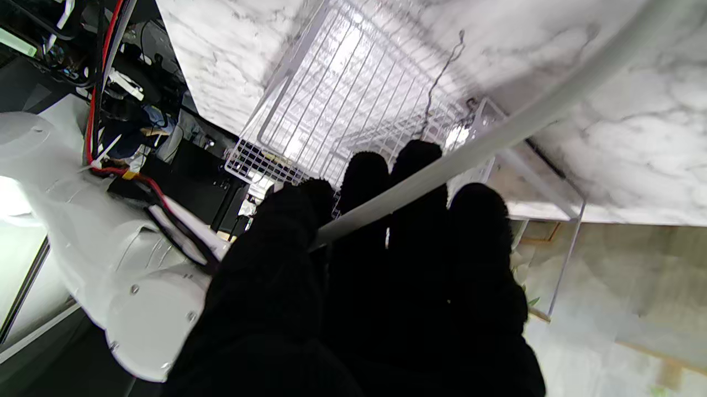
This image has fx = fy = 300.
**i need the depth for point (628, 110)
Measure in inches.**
Estimated at 10.0 inches.

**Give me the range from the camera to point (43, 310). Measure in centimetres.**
The camera is 293.6 centimetres from point (43, 310).

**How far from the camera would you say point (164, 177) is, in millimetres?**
That's 1073 millimetres.

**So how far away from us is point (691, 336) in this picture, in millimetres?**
468 millimetres.

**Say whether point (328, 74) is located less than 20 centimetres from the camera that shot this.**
No

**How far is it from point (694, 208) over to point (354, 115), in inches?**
~17.2 inches

